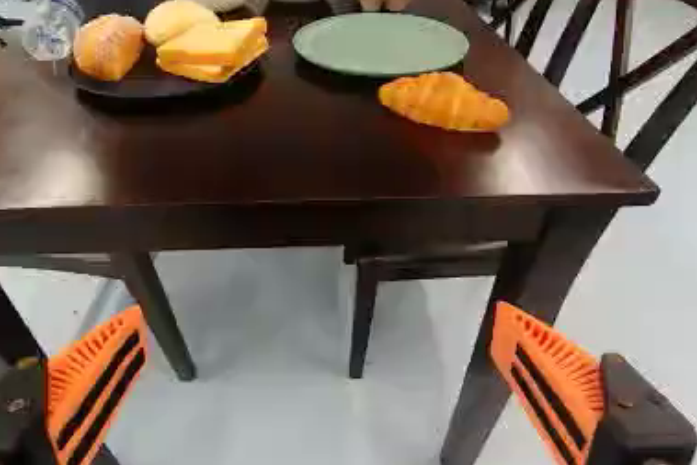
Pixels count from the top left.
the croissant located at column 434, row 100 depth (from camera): 18.2 inches
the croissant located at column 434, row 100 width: 2.2 inches
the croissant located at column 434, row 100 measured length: 5.3 inches
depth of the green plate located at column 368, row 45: 26.0 inches
